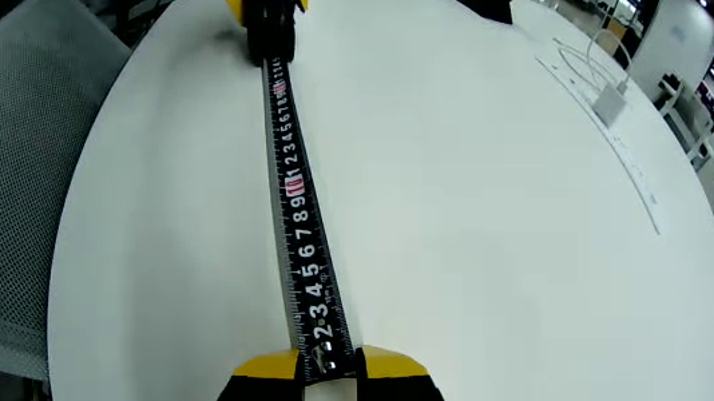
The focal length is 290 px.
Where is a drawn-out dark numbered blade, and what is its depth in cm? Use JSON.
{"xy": [313, 300], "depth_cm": 12.9}
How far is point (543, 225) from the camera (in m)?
0.152
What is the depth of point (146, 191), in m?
0.172
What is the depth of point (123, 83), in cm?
25.6
